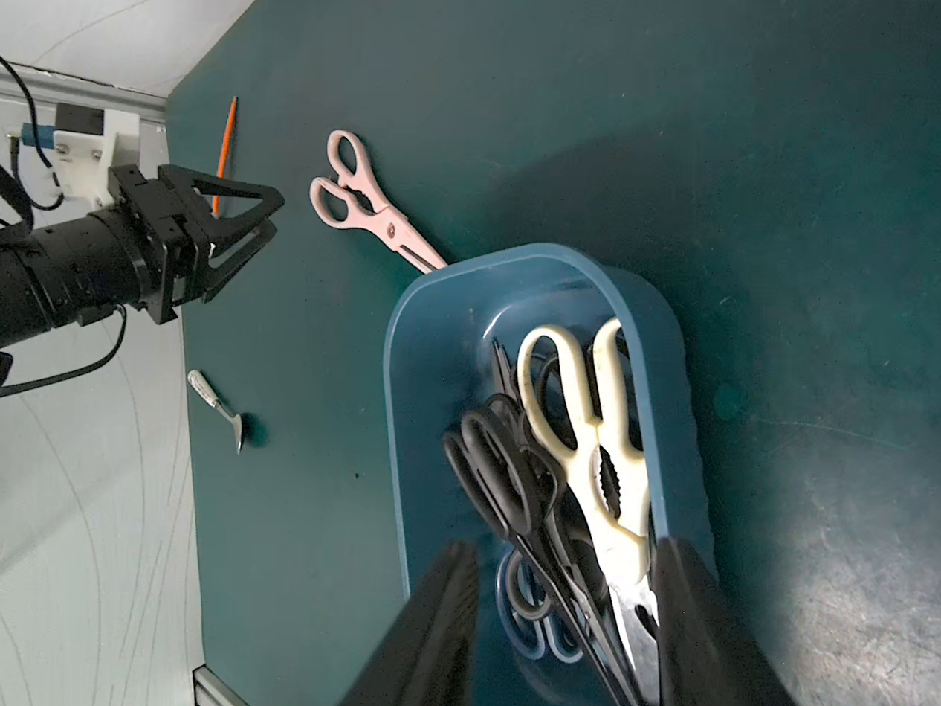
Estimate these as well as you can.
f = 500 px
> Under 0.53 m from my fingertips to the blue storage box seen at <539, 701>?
Yes.
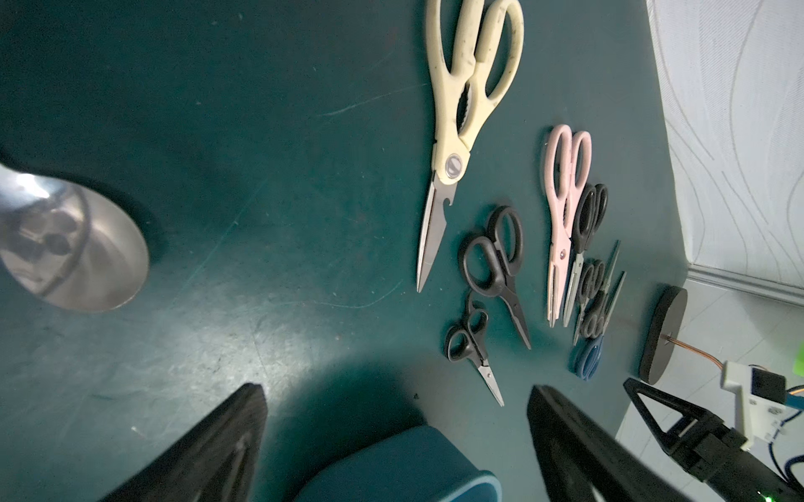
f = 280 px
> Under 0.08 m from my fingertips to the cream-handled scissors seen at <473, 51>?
No.
